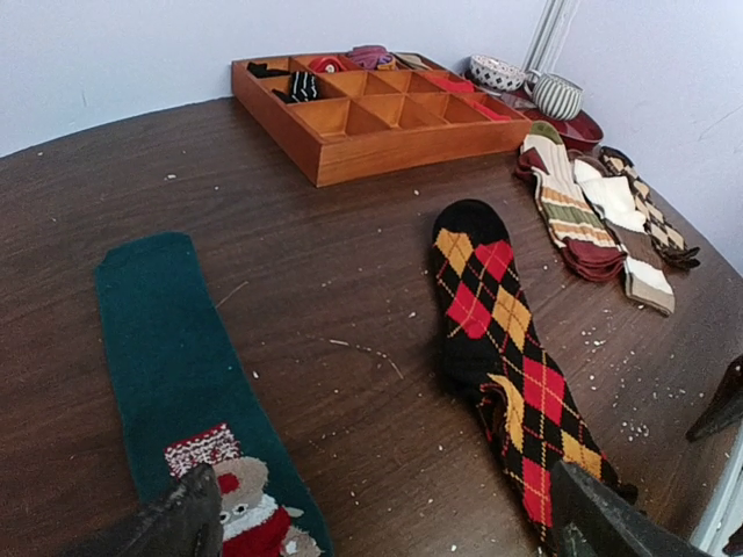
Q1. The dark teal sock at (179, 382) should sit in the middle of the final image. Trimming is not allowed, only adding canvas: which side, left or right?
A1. left

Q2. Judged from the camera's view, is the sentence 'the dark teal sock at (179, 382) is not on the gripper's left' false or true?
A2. false

